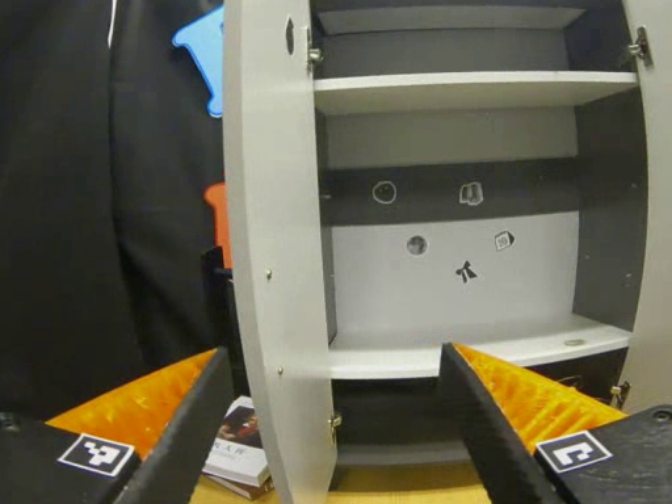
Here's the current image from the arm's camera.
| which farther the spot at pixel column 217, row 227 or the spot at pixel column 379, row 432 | spot at pixel column 217, row 227 |
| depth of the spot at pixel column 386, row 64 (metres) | 0.63 |
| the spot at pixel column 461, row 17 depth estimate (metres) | 0.54 |
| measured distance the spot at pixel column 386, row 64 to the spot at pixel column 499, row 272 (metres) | 0.47 |
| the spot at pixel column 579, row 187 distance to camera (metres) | 0.67 |
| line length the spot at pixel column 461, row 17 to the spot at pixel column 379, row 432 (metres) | 0.75 |
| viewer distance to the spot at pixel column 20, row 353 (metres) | 0.62 |
